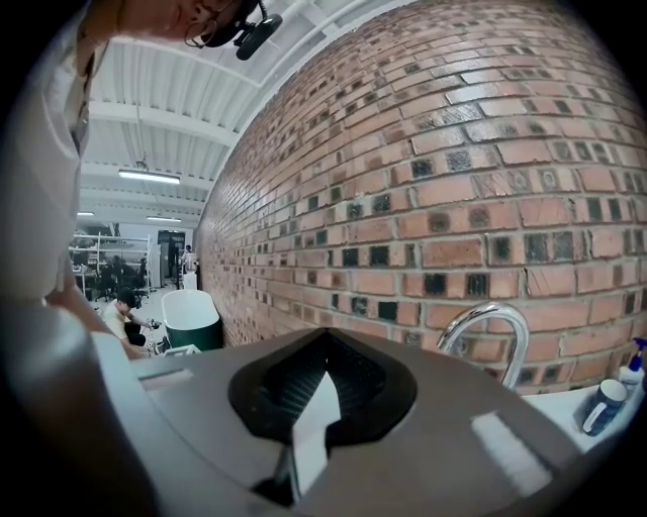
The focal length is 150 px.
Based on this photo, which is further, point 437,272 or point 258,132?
point 258,132

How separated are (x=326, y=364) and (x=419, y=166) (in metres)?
0.382

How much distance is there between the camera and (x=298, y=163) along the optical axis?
0.549 meters

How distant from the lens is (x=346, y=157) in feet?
1.309

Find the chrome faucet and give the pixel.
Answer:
(521,340)

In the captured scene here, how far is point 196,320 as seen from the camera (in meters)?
1.297

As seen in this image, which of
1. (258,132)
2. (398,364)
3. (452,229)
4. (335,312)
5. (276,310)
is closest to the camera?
(398,364)

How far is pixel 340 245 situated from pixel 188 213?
5.567 m

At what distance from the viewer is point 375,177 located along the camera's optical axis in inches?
13.43

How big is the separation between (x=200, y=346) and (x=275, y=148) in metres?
1.809

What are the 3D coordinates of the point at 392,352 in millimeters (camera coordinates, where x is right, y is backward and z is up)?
(36, -69, -52)

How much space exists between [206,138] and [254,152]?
1560mm

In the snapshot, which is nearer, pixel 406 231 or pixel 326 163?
pixel 406 231

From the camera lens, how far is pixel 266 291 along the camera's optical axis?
0.691m

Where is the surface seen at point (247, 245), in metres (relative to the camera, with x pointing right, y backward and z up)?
(-0.478, -0.876, 0.057)

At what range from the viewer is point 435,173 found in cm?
25.0

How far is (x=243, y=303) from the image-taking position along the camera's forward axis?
0.927 m

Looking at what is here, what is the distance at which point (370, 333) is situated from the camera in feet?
1.121
